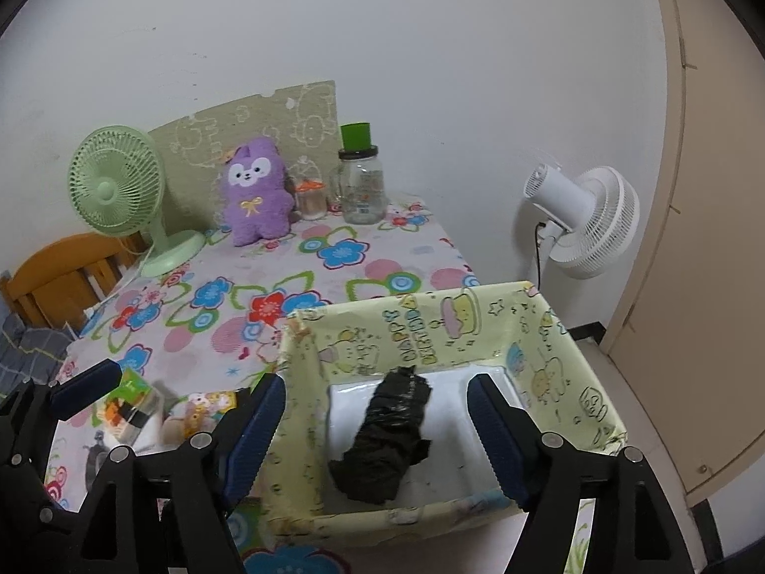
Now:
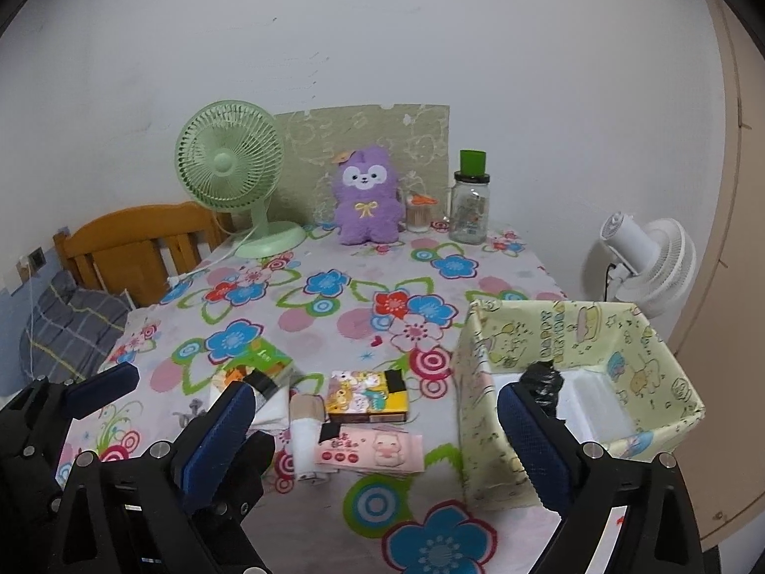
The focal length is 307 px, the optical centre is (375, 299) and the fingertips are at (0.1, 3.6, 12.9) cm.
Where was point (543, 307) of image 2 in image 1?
[384, 306]
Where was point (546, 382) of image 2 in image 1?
[402, 396]
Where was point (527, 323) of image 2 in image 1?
[368, 327]
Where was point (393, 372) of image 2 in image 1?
[243, 391]
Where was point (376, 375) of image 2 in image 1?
[227, 396]
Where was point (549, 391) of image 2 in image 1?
[407, 406]
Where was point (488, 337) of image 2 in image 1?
[324, 349]
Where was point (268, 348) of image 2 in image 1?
[134, 378]
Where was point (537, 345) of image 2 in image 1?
[392, 348]
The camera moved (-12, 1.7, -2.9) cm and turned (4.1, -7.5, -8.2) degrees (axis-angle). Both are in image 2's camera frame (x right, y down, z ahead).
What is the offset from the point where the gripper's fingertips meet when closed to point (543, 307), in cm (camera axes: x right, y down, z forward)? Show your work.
In image 1: (384, 306)
Lens distortion: too large to triangulate
Depth ≈ 24.8 cm
Right of the camera ≈ 15.2 cm
Down from the camera ≈ 0.7 cm
Offset = (right, down, depth) − fingertips = (15.2, 0.7, 24.8) − (0.1, 3.6, 12.9) = (15.1, -2.9, 11.9) cm
Is that point where the fingertips would close? no
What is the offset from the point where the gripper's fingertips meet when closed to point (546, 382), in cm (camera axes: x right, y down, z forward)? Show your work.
In image 1: (402, 396)
Lens distortion: too large to triangulate
Depth ≈ 24.2 cm
Right of the camera ≈ 15.7 cm
Down from the camera ≈ 7.6 cm
Offset = (right, down, depth) − fingertips = (15.7, 7.6, 24.2) − (0.1, 3.6, 12.9) = (15.6, 4.0, 11.3) cm
Is that point where the fingertips would close? no
